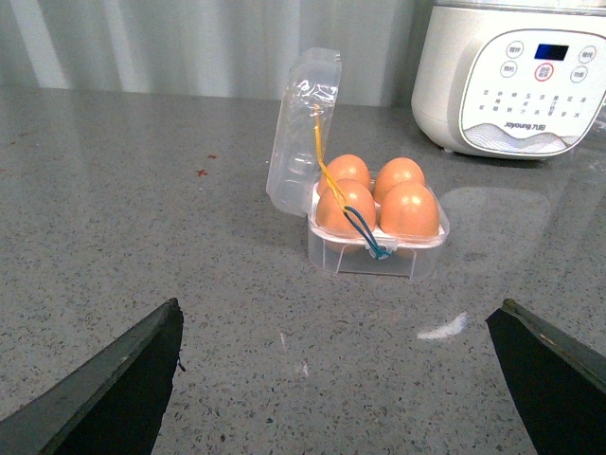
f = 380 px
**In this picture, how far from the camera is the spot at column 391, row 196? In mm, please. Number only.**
261

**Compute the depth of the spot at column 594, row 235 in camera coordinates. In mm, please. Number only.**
338

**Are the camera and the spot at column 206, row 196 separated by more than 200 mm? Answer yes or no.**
yes

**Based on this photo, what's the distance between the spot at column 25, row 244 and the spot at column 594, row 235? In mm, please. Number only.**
477

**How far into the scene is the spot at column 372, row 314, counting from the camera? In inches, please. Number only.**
9.4

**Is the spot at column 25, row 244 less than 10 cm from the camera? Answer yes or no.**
no

